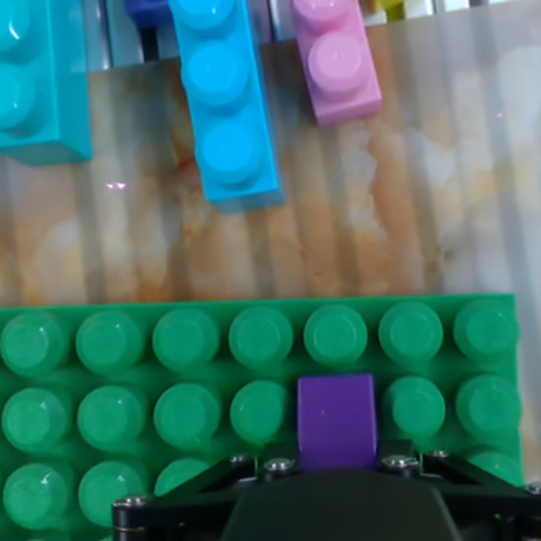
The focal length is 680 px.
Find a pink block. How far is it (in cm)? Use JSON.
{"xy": [328, 50], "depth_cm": 29.0}
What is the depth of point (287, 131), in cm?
32.8
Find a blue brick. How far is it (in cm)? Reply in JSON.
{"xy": [214, 30], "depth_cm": 28.1}
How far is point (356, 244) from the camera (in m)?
0.324
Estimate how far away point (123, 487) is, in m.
0.225
